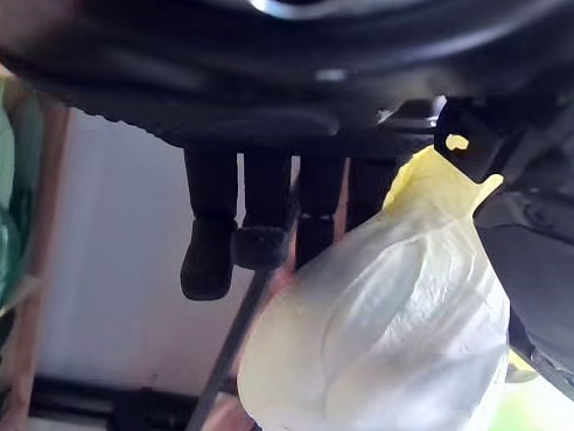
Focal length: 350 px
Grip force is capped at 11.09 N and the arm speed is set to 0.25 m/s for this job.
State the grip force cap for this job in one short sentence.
The grip force cap is 11.09 N.
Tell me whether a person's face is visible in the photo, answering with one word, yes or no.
No
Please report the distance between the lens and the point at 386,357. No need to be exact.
Approx. 8 cm.
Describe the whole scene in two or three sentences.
Black robotic fingers hang down from a dark, rounded shape across the top of the view. Beside them is a rounded, pale object with a wrinkled, slightly glossy surface and a yellow end. Behind them is a flat, pale grey surface, with something green along the left edge.
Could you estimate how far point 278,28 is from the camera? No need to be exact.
Approx. 5 cm.
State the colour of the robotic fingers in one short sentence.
The robotic fingers are black.
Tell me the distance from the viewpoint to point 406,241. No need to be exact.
Approx. 9 cm.
